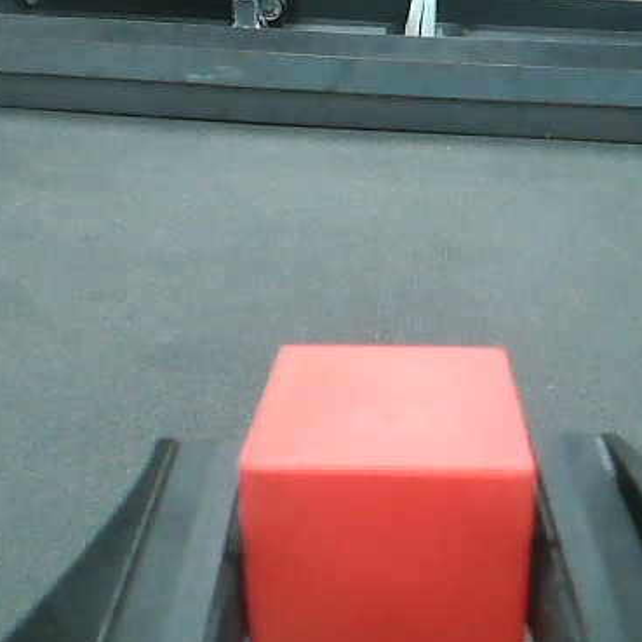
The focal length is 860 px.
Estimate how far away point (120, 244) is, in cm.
67.6
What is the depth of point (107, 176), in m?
0.80
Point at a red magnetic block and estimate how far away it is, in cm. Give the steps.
Pixel: (387, 479)
Edges: (242, 524), (531, 524)
Size in pixels = 531 − 242 = 289 px
Actual size ≈ 3.2 cm
Depth = focal length × actual size / size in pixels = 860 × 3.2 / 289 = 9.5 cm
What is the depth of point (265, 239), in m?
0.70
